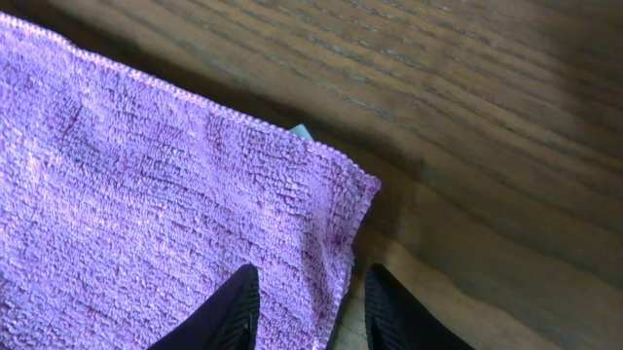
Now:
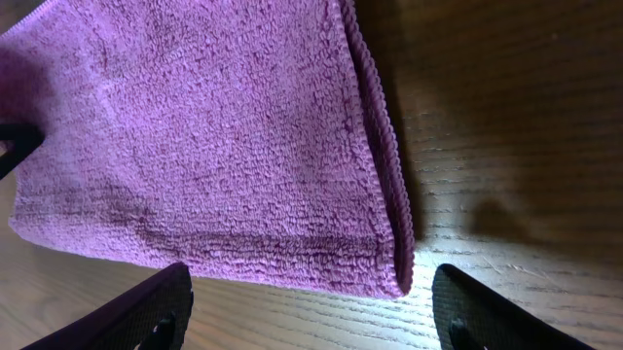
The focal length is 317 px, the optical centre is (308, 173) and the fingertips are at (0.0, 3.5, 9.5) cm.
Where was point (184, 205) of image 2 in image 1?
[54, 324]
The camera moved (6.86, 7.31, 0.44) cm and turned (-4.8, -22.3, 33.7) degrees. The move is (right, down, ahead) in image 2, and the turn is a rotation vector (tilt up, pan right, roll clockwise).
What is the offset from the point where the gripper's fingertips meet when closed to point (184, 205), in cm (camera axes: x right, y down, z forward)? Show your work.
Same point in image 1: (54, 324)
Lens distortion: small
Without the rotation = (54, 324) rotated by (4.8, 22.3, -33.7) degrees = (305, 337)
Disparity in y = 337 - 205 = 132 px
Pixels from centre = 337 - 173 = 164 px
Depth = (focal length · move down - pixels from centre · move ahead) / disparity = (317 · 7.31 - 164 · 0.44) / 132 = (2317.27 - 72.16) / 132 = 2245.11 / 132 = 17.0 cm
Right of the camera = (x - centre x) · depth / focal length = (184 - 308) · 17.0 / 317 = -6.6 cm
Down from the camera = (y - centre y) · depth / focal length = (205 - 173) · 17.0 / 317 = 1.7 cm
From the fingertips = (right, down, depth) - fingertips = (-6.6, 1.7, 17.0) - (0.0, 3.5, 9.5) = (-6.6, -1.8, 7.5) cm
Between the fingers? no
